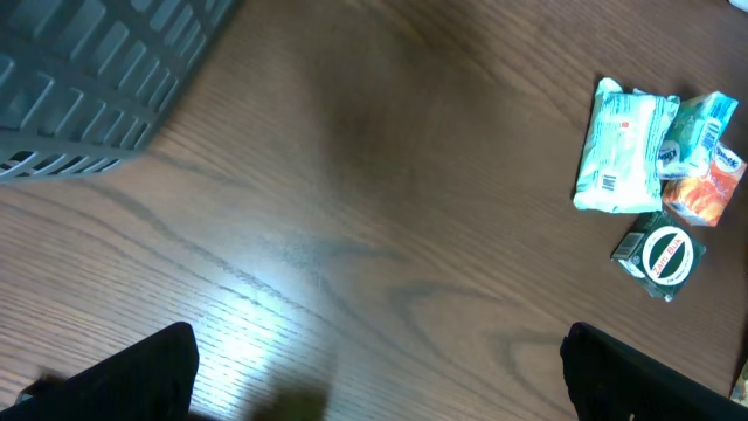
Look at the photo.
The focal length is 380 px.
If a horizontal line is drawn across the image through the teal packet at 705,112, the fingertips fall below it.
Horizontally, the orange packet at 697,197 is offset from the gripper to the right.
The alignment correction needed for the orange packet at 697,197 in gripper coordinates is 30.2 centimetres right and 7.1 centimetres down.
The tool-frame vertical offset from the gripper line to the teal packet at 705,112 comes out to 0.5 centimetres up.
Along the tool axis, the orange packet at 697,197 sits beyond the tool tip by 25.4 centimetres.
